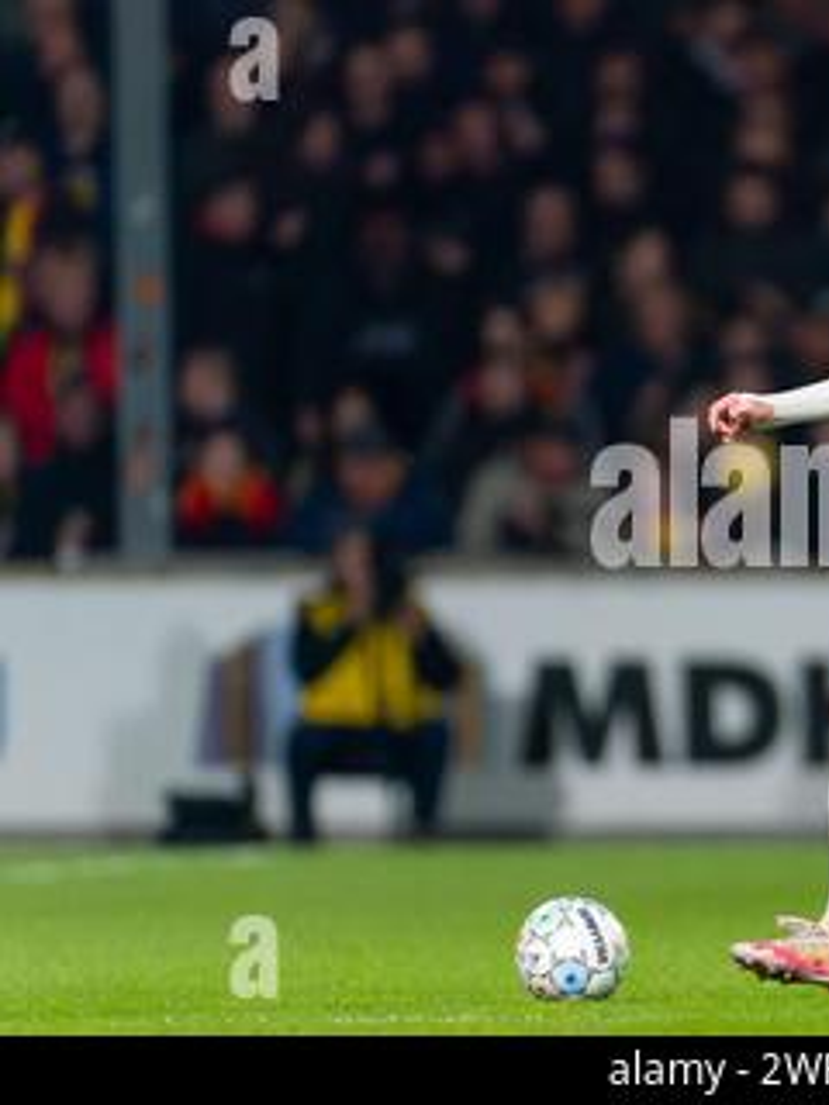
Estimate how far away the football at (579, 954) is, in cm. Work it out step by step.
Edge pixels: (514, 947), (630, 947)
Physical size ≈ 27.9 cm
Apparent size = 630 - 514 = 116 px
Focal length ≈ 4760 px
Distance = focal length * physical size / apparent size = 4760 * 27.9 / 116 = 1144.9 cm
